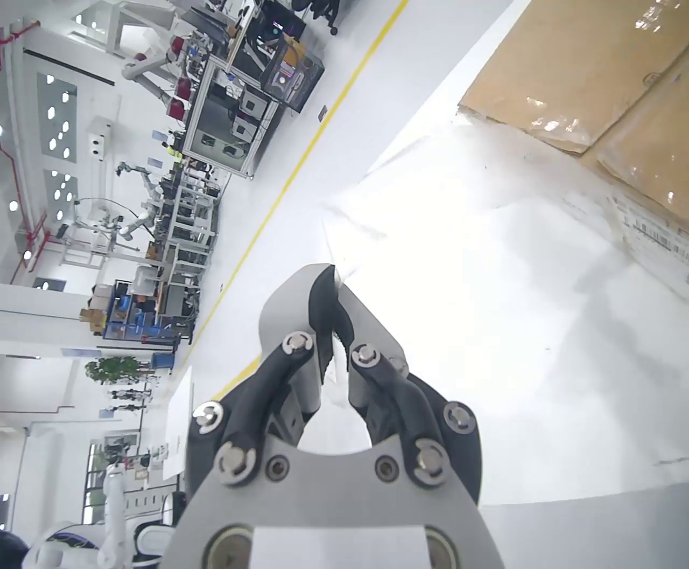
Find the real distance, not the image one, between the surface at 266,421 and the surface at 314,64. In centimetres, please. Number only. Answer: 299.9
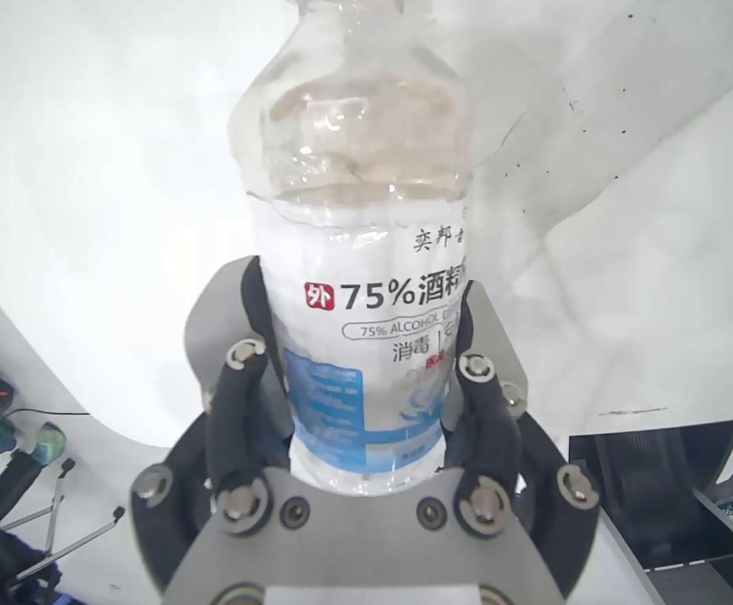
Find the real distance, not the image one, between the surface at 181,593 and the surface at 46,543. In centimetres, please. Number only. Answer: 240.3
